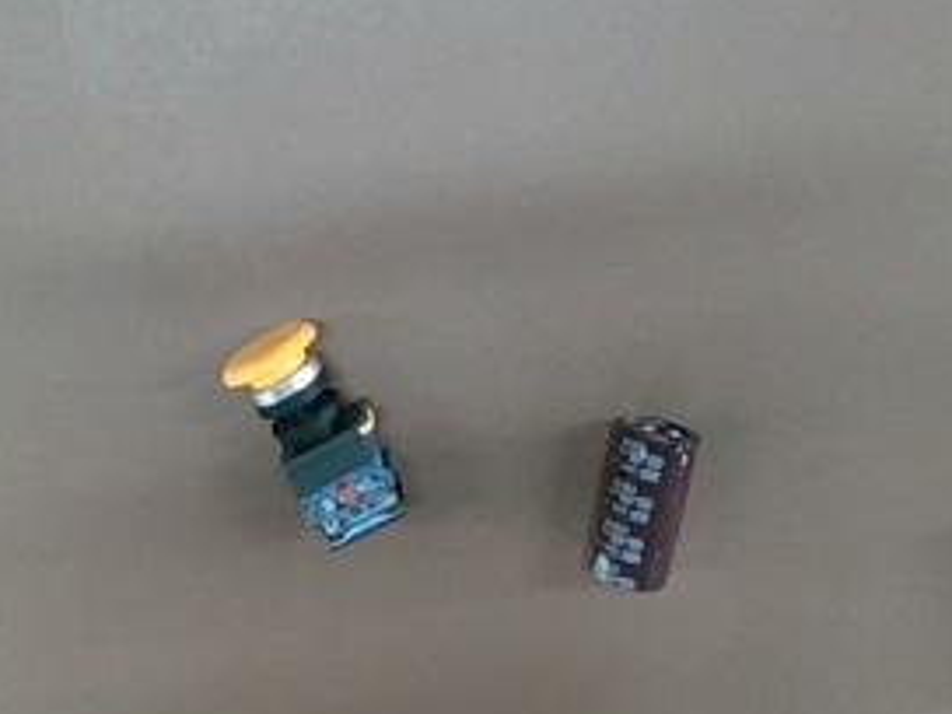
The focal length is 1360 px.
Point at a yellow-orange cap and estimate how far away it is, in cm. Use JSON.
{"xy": [278, 351], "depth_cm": 48.2}
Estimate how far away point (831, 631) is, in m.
0.546
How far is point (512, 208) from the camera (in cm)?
49.7
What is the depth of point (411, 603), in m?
0.543
